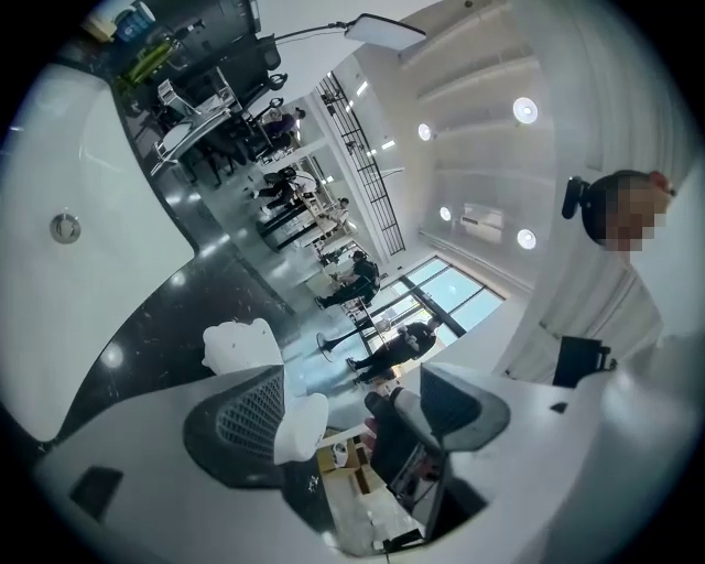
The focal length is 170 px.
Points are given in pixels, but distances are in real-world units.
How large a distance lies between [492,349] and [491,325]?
2.278ft

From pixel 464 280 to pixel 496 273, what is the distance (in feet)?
3.97

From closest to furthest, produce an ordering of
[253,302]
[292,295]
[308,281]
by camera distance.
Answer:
[253,302] < [292,295] < [308,281]

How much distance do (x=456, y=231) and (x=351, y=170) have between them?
4887 millimetres

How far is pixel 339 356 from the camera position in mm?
2578

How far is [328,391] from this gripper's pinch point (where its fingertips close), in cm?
186.2

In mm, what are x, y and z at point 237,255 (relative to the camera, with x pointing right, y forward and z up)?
(-264, 322, 67)

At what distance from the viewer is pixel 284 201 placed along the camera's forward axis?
2534 millimetres

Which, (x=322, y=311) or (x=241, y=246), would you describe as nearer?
(x=241, y=246)

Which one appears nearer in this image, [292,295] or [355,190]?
[292,295]

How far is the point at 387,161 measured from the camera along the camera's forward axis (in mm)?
5506

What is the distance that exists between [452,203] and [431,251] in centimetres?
228.9

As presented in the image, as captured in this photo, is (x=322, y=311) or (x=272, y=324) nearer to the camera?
(x=272, y=324)

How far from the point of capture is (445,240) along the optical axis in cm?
642.6

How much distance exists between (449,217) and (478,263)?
2049 mm

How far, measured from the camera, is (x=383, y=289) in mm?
6996

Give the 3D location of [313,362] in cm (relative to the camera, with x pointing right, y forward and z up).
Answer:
(-45.5, 166.4, -84.5)

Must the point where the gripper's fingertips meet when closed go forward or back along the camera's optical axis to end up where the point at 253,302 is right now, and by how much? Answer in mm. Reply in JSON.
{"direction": "forward", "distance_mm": 188}

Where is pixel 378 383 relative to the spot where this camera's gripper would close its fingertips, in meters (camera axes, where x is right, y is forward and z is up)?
(0.574, 3.744, -2.485)

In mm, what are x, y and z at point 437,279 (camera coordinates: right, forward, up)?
(3259, 6176, 223)

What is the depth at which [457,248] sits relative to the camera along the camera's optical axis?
229.67 inches

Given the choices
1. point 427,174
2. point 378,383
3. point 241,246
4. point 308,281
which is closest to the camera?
point 241,246

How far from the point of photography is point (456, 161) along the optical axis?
4.57 metres

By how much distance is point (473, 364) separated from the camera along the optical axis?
10.816 ft

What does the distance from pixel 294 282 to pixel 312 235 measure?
171.4 centimetres

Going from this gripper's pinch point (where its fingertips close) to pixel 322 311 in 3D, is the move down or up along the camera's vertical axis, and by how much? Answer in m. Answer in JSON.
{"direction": "down", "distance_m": 0.439}

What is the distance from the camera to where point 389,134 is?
4.90 meters
